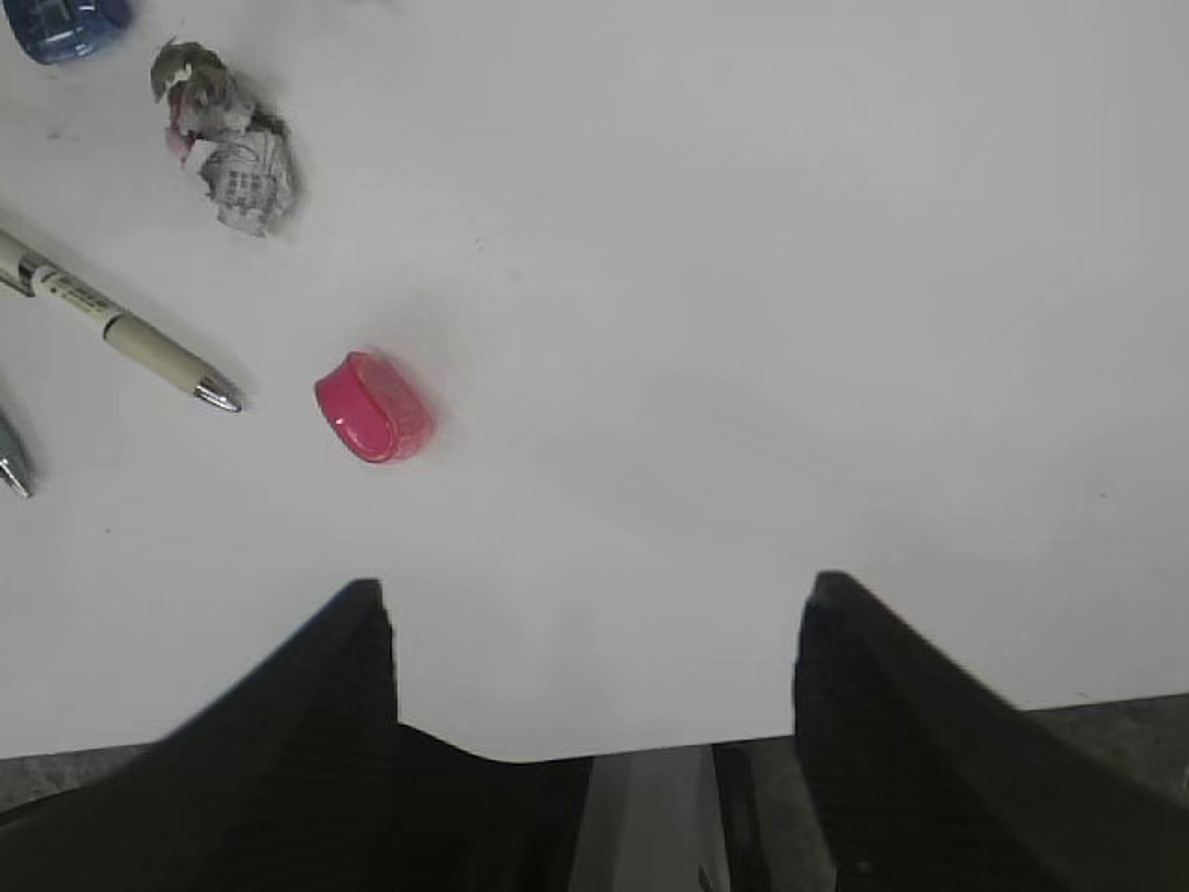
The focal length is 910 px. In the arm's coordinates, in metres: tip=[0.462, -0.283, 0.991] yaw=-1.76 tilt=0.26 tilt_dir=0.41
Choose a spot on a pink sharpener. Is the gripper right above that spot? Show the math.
Pink sharpener: pixel (368, 404)
Spot straight below the gripper: (665, 364)
Gap right in the picture ~ -0.095 m
Gap up in the picture ~ -0.010 m
Picture right, in the arm's axes = (cos(yaw), sin(yaw)) = (cos(-1.76), sin(-1.76)) = (-0.188, -0.982)
Picture up, in the arm's axes = (-sin(yaw), cos(yaw)) = (0.982, -0.188)
Move = gap right * picture right + gap up * picture up = -0.095 * (-0.188, -0.982) + (-0.010) * (0.982, -0.188) = (0.008, 0.095) m
New position = tip + move = (0.462, -0.283) + (0.008, 0.095) = (0.470, -0.188) m
Distance to move = sqrt(0.008**2 + 0.095**2) = 0.095 m
Lined up (within 0.02 m)? 0.095 >= 0.02, so no
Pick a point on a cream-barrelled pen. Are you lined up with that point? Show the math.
Cream-barrelled pen: pixel (26, 270)
Spot straight below the gripper: (665, 364)
Gap right in the picture ~ -0.233 m
Gap up in the picture ~ 0.030 m
Picture right, in the arm's axes = (cos(yaw), sin(yaw)) = (cos(-1.76), sin(-1.76)) = (-0.188, -0.982)
Picture up, in the arm's axes = (-sin(yaw), cos(yaw)) = (0.982, -0.188)
Move = gap right * picture right + gap up * picture up = -0.233 * (-0.188, -0.982) + 0.030 * (0.982, -0.188) = (0.073, 0.223) m
New position = tip + move = (0.462, -0.283) + (0.073, 0.223) = (0.535, -0.060) m
Distance to move = sqrt(0.073**2 + 0.223**2) = 0.235 m
Lined up (within 0.02 m)? 0.235 >= 0.02, so no
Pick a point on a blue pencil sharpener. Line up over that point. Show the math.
Blue pencil sharpener: pixel (56, 28)
Spot straight below the gripper: (665, 364)
Gap right in the picture ~ -0.211 m
Gap up in the picture ~ 0.112 m
Picture right, in the arm's axes = (cos(yaw), sin(yaw)) = (cos(-1.76), sin(-1.76)) = (-0.188, -0.982)
Picture up, in the arm's axes = (-sin(yaw), cos(yaw)) = (0.982, -0.188)
Move = gap right * picture right + gap up * picture up = -0.211 * (-0.188, -0.982) + 0.112 * (0.982, -0.188) = (0.150, 0.186) m
New position = tip + move = (0.462, -0.283) + (0.150, 0.186) = (0.612, -0.097) m
Distance to move = sqrt(0.150**2 + 0.186**2) = 0.239 m
Lined up to begin with (within 0.02 m)? 0.239 >= 0.02, so no
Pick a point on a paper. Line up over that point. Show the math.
Paper: pixel (229, 144)
Spot straight below the gripper: (665, 364)
Gap right in the picture ~ -0.152 m
Gap up in the picture ~ 0.074 m
Picture right, in the arm's axes = (cos(yaw), sin(yaw)) = (cos(-1.76), sin(-1.76)) = (-0.188, -0.982)
Picture up, in the arm's axes = (-sin(yaw), cos(yaw)) = (0.982, -0.188)
Move = gap right * picture right + gap up * picture up = -0.152 * (-0.188, -0.982) + 0.074 * (0.982, -0.188) = (0.101, 0.135) m
New position = tip + move = (0.462, -0.283) + (0.101, 0.135) = (0.563, -0.148) m
Distance to move = sqrt(0.101**2 + 0.135**2) = 0.169 m
Lined up to begin with (within 0.02 m)? 0.169 >= 0.02, so no
